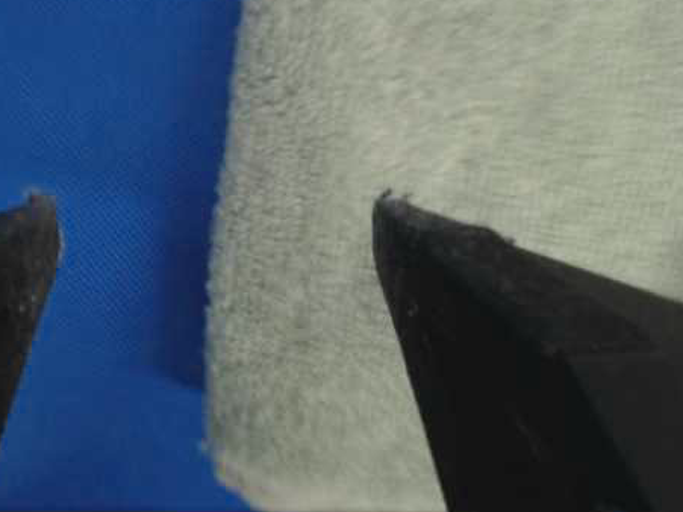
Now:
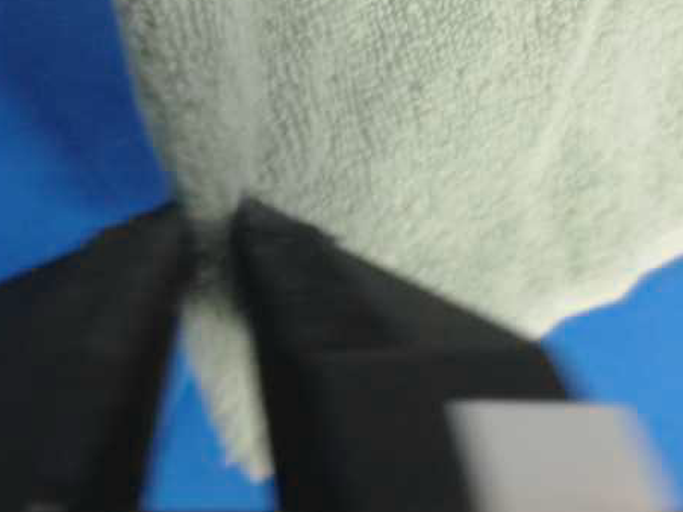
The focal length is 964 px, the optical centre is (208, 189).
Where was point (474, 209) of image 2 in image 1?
out of view
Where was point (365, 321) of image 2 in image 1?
on the gripper
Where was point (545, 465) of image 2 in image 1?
moved
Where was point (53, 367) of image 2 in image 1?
on the gripper
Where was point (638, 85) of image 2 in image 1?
out of view
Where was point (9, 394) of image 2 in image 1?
on the gripper
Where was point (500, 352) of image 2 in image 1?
on the gripper
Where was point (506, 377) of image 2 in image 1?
on the gripper
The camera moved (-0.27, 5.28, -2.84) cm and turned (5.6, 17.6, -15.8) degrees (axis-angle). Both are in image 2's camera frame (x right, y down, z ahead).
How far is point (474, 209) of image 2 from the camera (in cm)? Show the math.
In image 1: out of view, so can't triangulate
Depth ≈ 20.3 cm
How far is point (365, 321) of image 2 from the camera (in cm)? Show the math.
In image 1: it moves with the camera, so can't triangulate
Depth ≈ 10.1 cm
